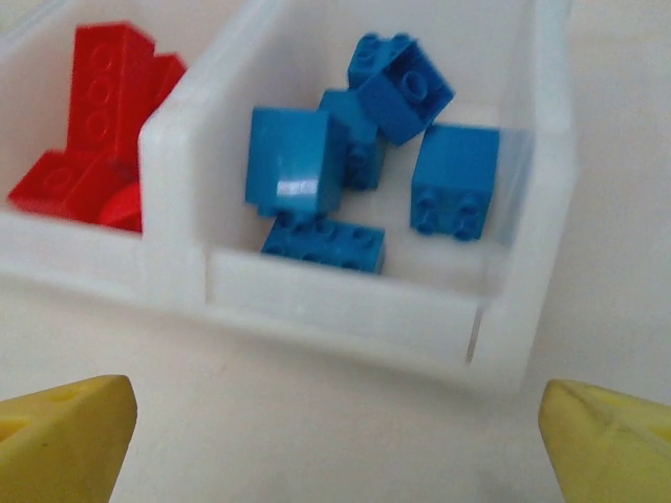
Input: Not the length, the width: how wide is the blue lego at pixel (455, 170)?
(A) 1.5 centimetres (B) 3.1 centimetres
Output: B
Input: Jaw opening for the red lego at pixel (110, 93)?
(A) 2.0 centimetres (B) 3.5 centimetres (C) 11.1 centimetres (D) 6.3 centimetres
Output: B
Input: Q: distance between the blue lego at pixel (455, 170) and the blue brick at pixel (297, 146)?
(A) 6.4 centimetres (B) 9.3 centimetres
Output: A
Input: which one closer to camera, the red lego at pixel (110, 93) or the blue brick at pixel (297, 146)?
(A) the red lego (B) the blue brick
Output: B
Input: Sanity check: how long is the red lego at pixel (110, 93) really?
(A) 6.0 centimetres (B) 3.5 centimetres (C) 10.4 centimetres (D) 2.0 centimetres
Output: A
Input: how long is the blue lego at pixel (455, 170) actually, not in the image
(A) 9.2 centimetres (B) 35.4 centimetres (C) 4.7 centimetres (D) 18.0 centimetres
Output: C
